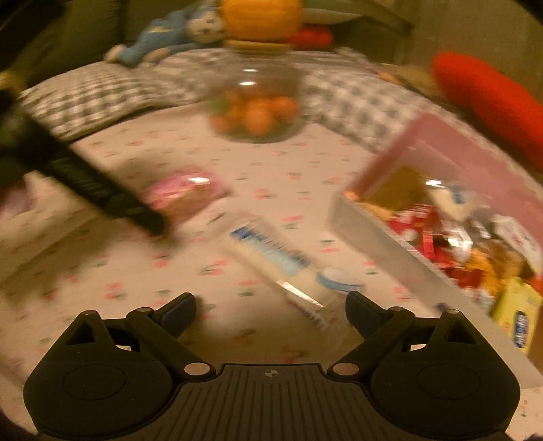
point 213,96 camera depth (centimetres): 28
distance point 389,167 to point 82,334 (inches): 11
